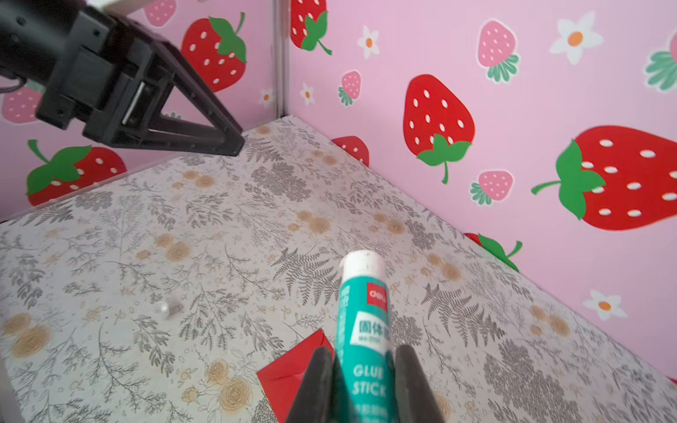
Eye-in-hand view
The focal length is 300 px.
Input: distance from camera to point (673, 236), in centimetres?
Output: 40.3 centimetres
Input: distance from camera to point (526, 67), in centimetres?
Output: 44.2 centimetres
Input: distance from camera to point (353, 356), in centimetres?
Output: 8.3 centimetres
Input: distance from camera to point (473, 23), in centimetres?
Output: 47.0 centimetres
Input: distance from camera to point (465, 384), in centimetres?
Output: 45.3 centimetres
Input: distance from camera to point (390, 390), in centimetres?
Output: 7.7 centimetres
